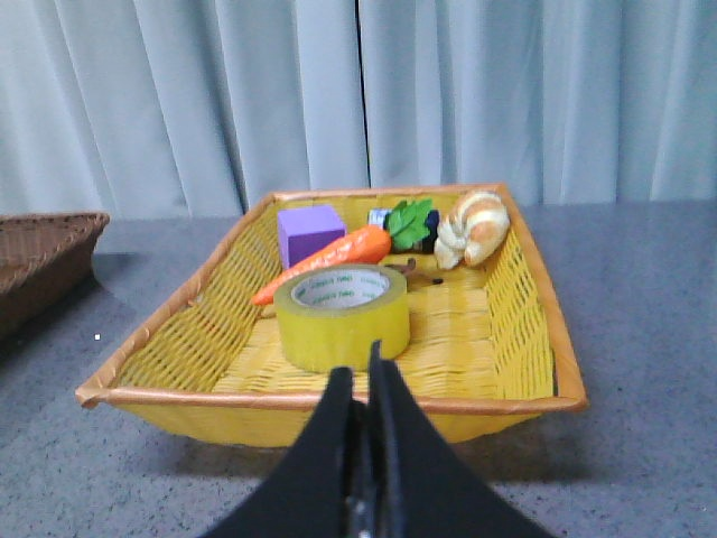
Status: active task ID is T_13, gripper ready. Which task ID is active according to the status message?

T_13

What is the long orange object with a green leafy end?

A carrot, probably a toy

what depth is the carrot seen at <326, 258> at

Roughly 20.4 inches

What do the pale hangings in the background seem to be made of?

Fabric

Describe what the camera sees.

A yellow basket with a brown rim sits on a dark speckled surface, holding a roll of tape, a carrot, a purple block and a few other items. Part of a brown container is visible at the left edge, and pale curtains hang in the background. The dark tip of the gripper shows at the bottom of the view.

